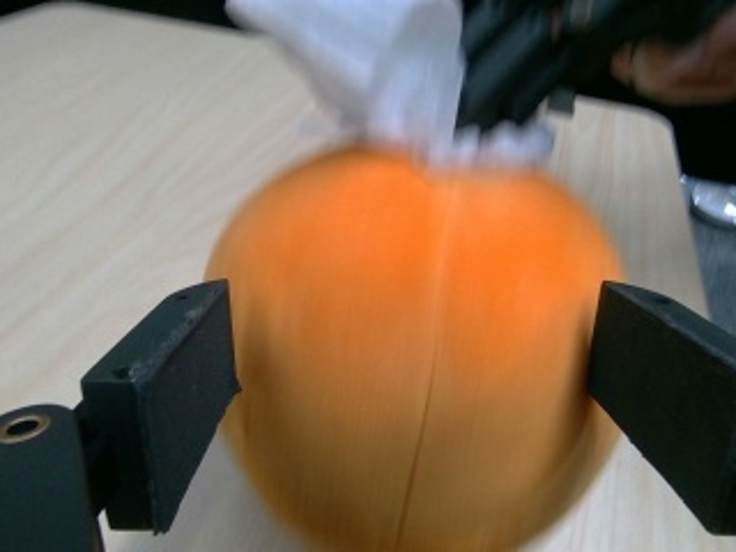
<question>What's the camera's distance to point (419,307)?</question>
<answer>4.0 inches</answer>
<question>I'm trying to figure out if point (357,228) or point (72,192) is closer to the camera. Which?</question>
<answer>Point (357,228)</answer>
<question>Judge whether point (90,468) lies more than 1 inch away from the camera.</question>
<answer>Yep</answer>
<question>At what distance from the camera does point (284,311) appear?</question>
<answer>4.2 inches</answer>
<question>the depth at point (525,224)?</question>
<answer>4.5 inches</answer>
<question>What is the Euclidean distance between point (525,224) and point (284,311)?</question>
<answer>2.3 inches</answer>
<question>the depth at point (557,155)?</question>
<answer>13.4 inches</answer>
